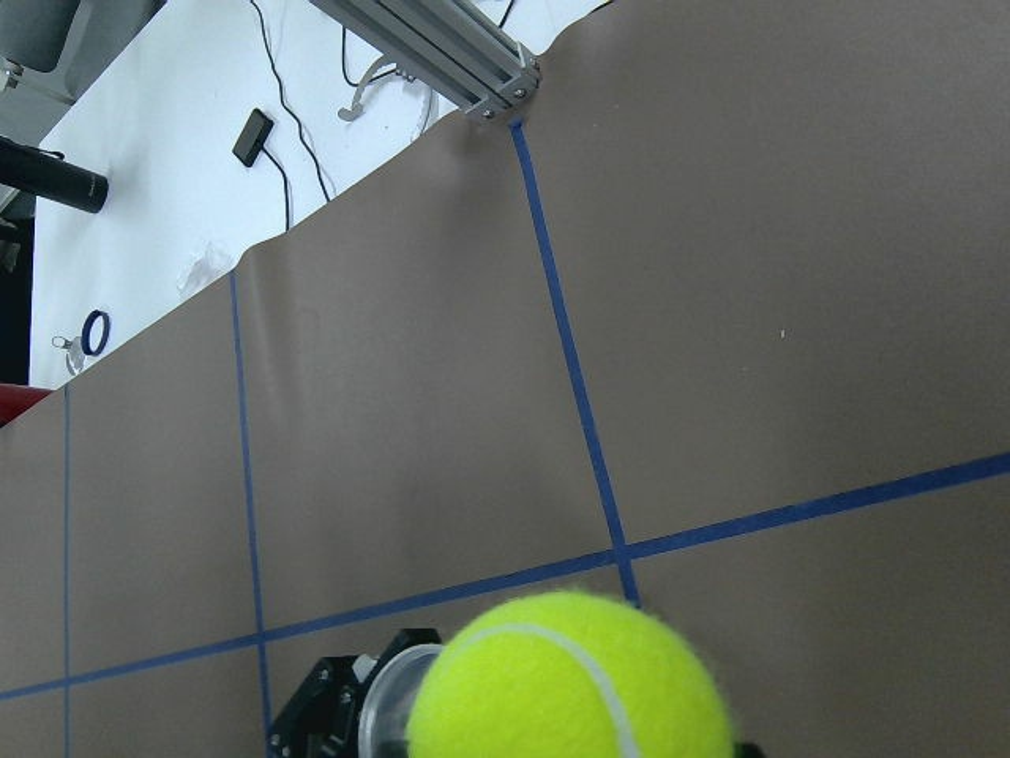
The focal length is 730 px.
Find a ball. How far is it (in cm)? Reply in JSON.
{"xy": [556, 675], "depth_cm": 16.3}
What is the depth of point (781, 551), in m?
0.444
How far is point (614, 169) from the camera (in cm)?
55.2
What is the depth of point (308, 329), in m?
0.738
